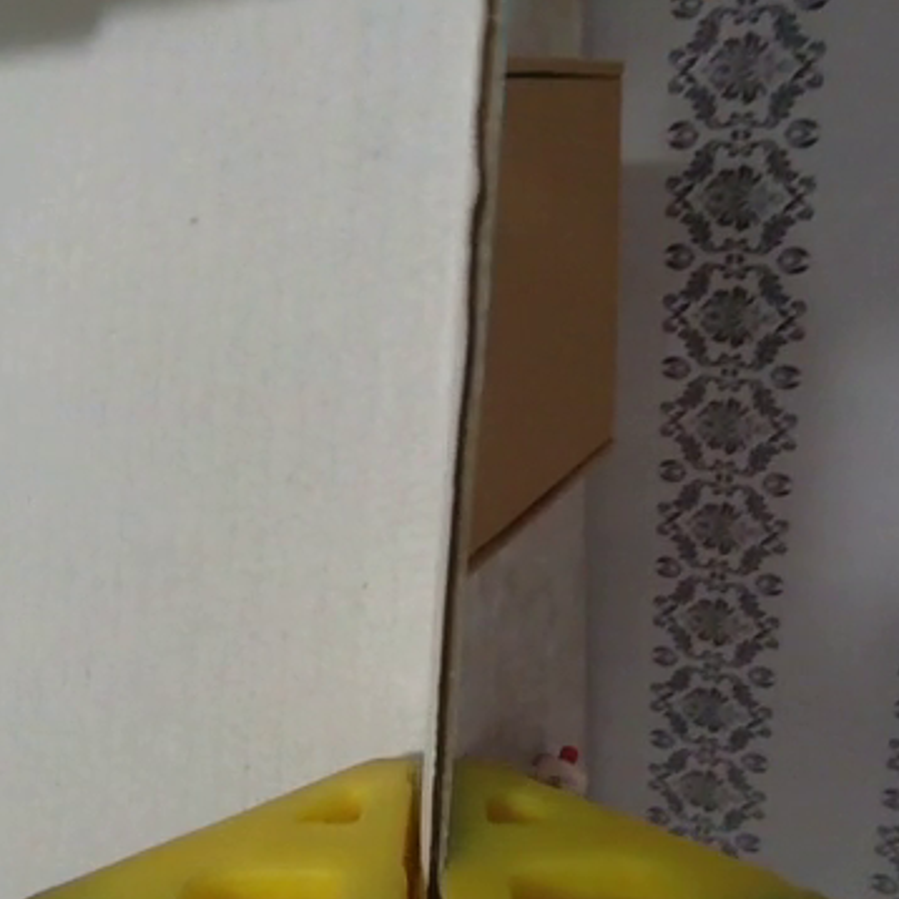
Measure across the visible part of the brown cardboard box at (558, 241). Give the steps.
Actual span: about 14.9 cm
Endpoints: (538, 500), (573, 60)
Apparent span = sqrt((573 - 538)^2 + (500 - 60)^2) = 441 px
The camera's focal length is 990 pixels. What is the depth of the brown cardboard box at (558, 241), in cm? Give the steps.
Depth = focal length * actual span / apparent span = 990 * 14.9 / 441 = 33.4 cm
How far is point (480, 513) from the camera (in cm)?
30.8
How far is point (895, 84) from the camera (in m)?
0.43
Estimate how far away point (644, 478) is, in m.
0.55
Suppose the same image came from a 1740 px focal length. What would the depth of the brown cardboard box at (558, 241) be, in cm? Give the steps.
Depth = focal length * actual span / apparent span = 1740 * 14.9 / 441 = 58.8 cm
